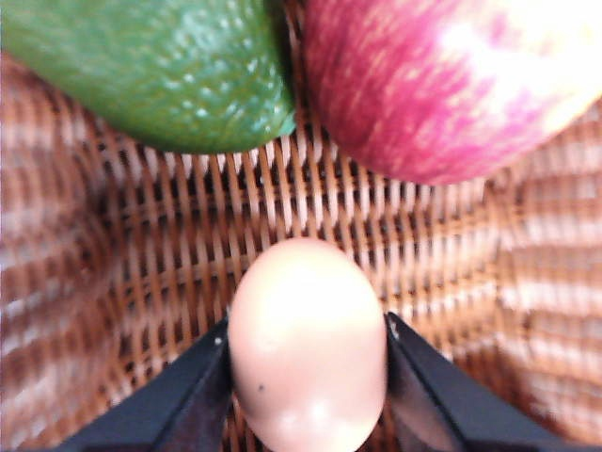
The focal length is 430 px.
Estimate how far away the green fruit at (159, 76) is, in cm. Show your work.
Physical size ≈ 5.3 cm
Edge pixels: (40, 76), (289, 76)
Apparent size = 289 − 40 = 249 px
Distance from the camera = focal length × physical size / apparent size = 430 × 5.3 / 249 = 9.2 cm
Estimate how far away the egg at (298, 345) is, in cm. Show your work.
Physical size ≈ 3.9 cm
Edge pixels: (229, 345), (386, 345)
Apparent size = 386 − 229 = 157 px
Distance from the camera = focal length × physical size / apparent size = 430 × 3.9 / 157 = 10.7 cm
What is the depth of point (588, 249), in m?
0.127
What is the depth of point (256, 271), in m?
0.109
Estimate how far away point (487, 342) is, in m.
0.156
